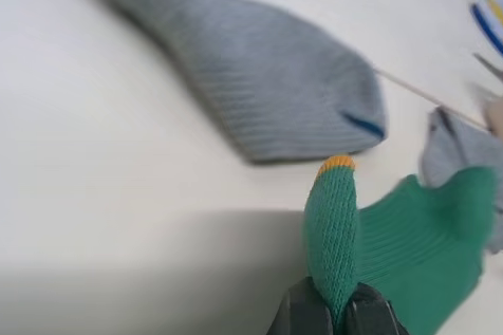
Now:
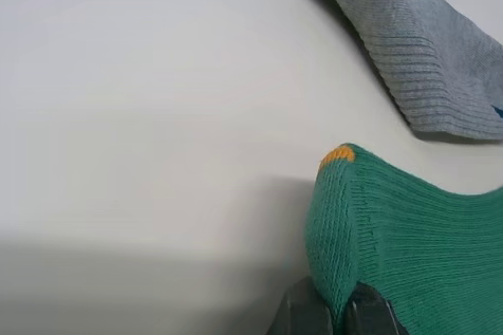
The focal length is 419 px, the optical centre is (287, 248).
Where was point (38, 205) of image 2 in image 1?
out of view
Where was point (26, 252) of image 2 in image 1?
out of view
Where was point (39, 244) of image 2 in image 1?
out of view
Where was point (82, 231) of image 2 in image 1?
out of view
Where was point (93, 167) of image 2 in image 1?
out of view
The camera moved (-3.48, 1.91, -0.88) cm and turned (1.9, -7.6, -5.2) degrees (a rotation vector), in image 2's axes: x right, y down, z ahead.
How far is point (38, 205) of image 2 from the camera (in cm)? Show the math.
Same point in image 1: out of view, so can't triangulate
Depth by eye ≈ 9.1 cm
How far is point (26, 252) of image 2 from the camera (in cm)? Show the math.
Same point in image 1: out of view, so can't triangulate
Depth by eye ≈ 8.8 cm
